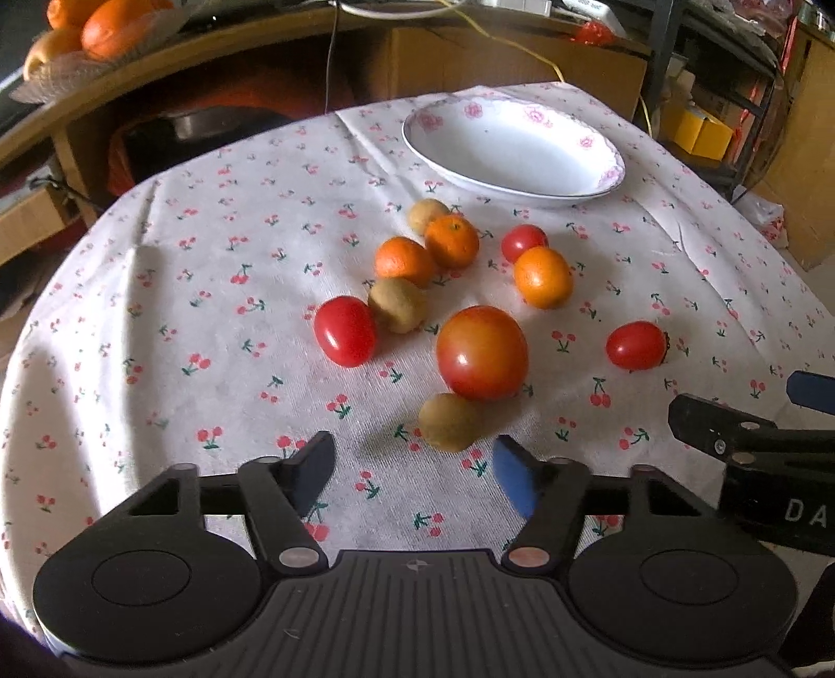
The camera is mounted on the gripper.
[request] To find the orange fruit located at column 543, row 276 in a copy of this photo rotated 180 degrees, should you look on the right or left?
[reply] Left.
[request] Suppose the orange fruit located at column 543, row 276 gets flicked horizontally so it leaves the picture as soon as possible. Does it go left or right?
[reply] Right.
